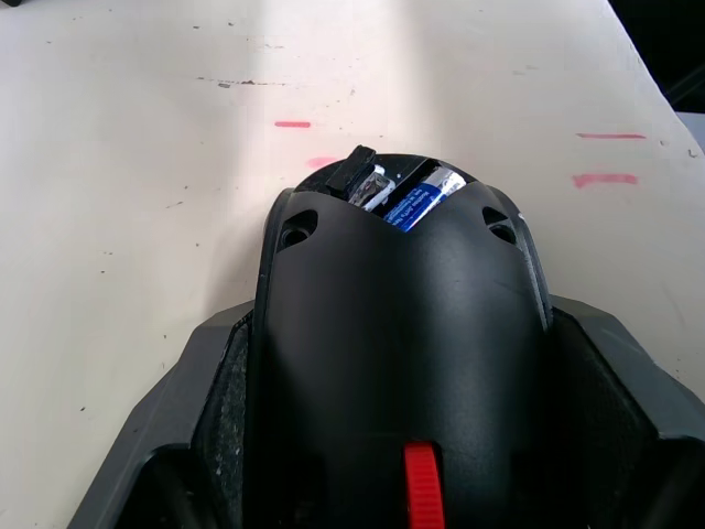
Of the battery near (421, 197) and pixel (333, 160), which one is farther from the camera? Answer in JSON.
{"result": "pixel (333, 160)"}
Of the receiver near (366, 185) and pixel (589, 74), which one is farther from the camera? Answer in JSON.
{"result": "pixel (589, 74)"}
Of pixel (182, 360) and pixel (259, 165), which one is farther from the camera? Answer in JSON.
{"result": "pixel (259, 165)"}
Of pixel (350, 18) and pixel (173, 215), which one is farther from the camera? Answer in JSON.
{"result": "pixel (350, 18)"}
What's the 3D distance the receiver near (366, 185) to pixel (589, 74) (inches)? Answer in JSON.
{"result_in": 4.5}
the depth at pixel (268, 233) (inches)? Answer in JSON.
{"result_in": 3.8}
